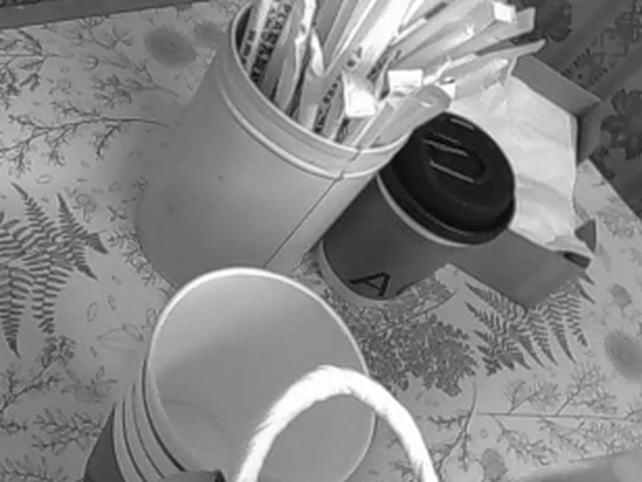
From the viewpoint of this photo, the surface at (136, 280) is 19 in away.
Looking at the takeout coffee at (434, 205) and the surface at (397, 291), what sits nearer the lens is the takeout coffee at (434, 205).
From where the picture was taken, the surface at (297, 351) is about 13 in away.
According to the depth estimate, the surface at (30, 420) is 16 in from the camera.
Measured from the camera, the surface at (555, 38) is 33 in away.
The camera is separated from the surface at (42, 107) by 20 in.
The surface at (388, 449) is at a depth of 19 in.
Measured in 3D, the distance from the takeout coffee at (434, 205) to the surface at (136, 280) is 7 in.
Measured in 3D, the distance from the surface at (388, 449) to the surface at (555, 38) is 20 in.
